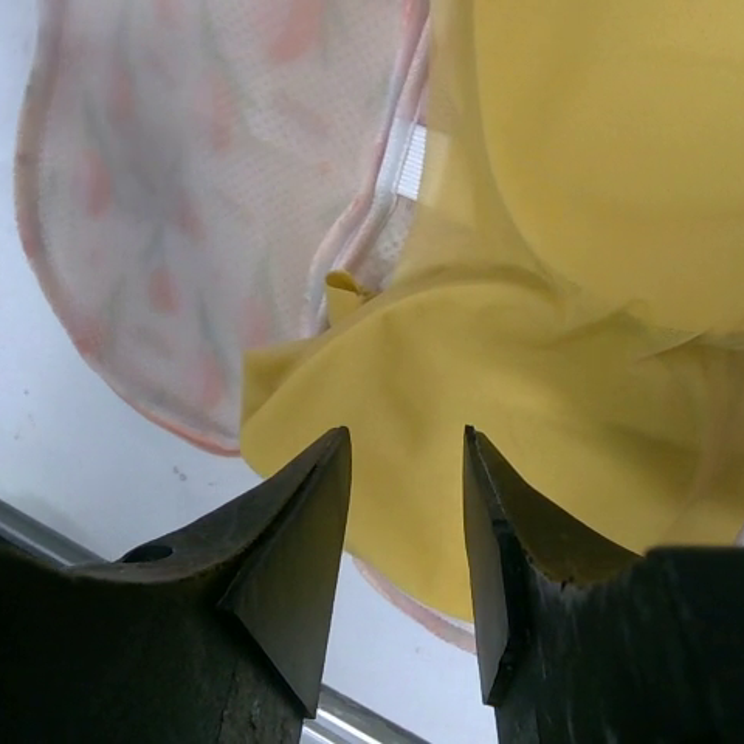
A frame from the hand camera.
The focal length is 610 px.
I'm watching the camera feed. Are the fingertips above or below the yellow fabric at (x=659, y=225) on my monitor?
below
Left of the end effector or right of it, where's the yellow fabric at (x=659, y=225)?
right
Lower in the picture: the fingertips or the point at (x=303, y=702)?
the point at (x=303, y=702)
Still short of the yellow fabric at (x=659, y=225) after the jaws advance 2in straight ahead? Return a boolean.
false
